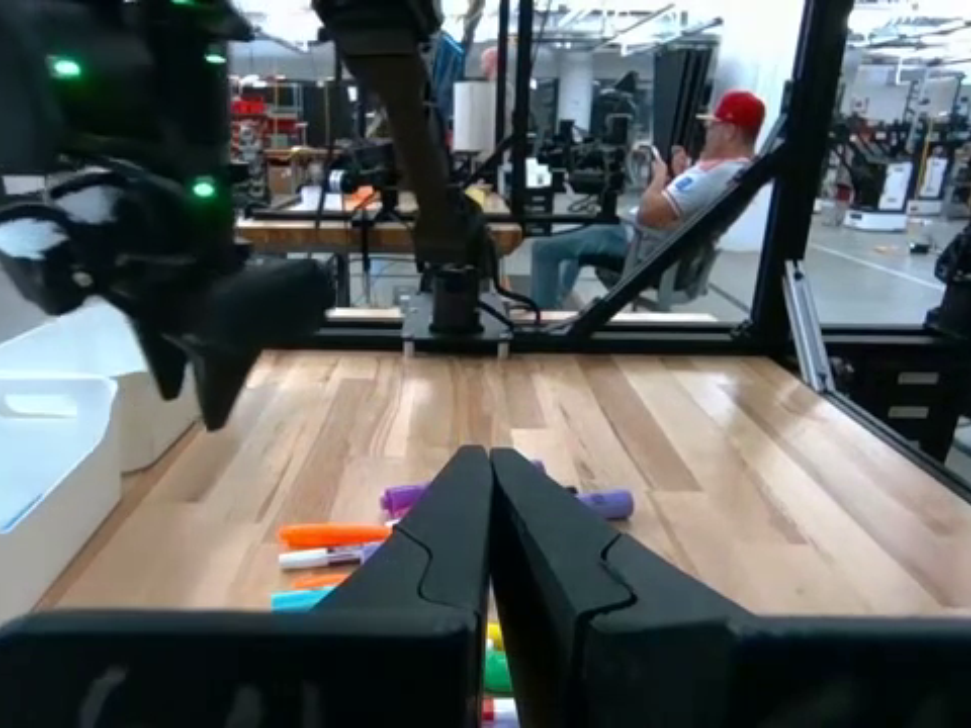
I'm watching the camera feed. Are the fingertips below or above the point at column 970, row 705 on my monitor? above
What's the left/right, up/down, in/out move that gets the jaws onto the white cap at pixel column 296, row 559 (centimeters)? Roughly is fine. 9 centimeters to the left, 18 centimeters down, 23 centimeters forward
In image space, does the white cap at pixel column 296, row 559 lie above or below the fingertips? below
